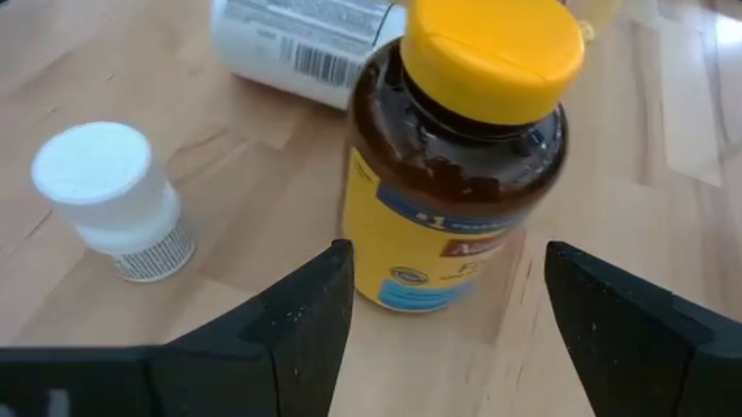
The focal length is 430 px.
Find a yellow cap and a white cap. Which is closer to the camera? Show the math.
Yellow cap: at (492, 45), depth ≈ 10.0 cm
White cap: at (97, 170), depth ≈ 13.6 cm
Depths: 10.0 < 13.6
Closer: yellow cap
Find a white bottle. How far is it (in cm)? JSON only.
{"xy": [301, 29], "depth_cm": 20.8}
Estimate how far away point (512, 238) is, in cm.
23.5
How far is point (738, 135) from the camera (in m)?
0.331
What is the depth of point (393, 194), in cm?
12.3
